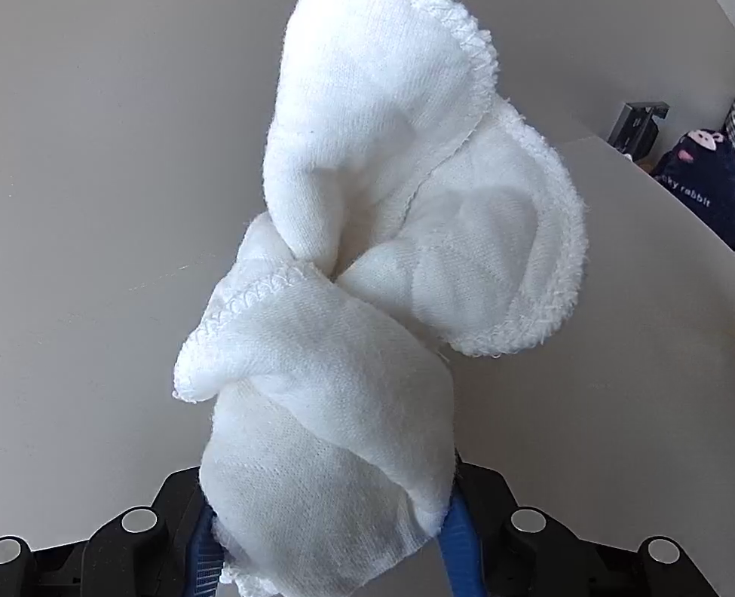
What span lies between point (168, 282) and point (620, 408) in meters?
0.200

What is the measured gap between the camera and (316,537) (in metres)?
0.071

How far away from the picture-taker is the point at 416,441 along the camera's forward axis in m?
0.076

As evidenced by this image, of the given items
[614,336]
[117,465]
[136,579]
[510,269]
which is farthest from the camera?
[614,336]

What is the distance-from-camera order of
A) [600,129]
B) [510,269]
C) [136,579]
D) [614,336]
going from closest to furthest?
[136,579] → [510,269] → [614,336] → [600,129]

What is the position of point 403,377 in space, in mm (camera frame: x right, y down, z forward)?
(6, 13, 75)

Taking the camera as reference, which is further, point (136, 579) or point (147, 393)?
point (147, 393)

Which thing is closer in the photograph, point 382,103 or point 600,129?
point 382,103

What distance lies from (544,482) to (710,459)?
4.24 inches

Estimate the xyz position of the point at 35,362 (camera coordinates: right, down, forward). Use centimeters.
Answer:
(-12.0, 2.1, 13.6)

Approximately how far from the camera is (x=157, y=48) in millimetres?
114

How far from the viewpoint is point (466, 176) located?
0.085m

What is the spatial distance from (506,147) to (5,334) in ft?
0.575

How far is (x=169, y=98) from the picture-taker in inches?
5.06

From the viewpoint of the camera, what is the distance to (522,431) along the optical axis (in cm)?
16.3

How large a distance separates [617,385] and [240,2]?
21.3 cm

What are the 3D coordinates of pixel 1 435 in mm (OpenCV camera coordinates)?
(-123, 44, 115)

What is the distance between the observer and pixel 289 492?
71 mm

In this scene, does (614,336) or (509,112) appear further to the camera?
(614,336)

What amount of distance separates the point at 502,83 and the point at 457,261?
0.687 feet

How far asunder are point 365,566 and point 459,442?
85 millimetres

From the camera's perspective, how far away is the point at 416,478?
77 millimetres

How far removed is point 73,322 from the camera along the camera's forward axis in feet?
0.493
